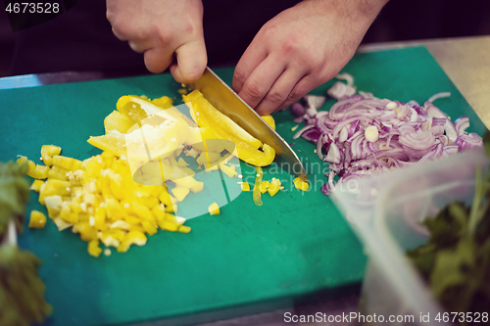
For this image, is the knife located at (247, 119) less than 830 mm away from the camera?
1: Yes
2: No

1

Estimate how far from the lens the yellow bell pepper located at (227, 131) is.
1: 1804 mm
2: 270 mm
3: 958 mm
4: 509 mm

4

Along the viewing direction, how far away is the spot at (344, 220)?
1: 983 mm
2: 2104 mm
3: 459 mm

3

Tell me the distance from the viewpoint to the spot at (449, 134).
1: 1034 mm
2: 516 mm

2

